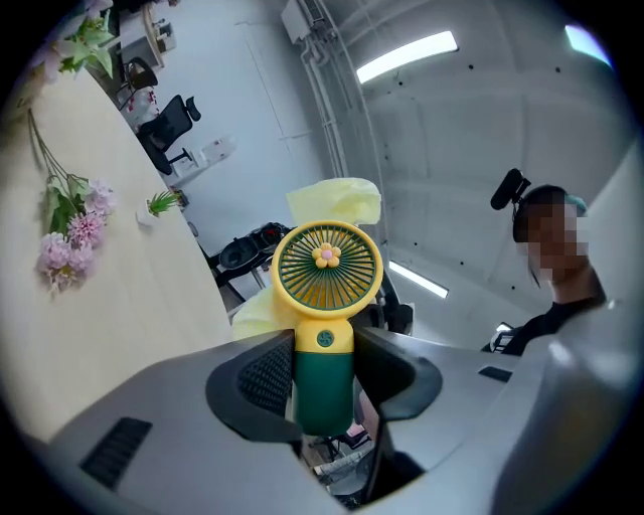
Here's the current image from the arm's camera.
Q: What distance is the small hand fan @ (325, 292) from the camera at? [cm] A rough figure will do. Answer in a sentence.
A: The camera is separated from the small hand fan @ (325, 292) by 10 cm.
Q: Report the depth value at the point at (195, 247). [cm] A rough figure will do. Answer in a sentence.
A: Along the camera's viewing axis, the point at (195, 247) is 55 cm out.
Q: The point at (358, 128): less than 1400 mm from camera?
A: No
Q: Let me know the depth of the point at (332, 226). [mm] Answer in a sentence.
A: The distance from the camera to the point at (332, 226) is 109 mm.
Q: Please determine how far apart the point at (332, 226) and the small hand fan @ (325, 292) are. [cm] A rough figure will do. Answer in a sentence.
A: The small hand fan @ (325, 292) lies at a distance from the point at (332, 226) of about 5 cm.
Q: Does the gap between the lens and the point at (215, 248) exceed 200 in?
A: No
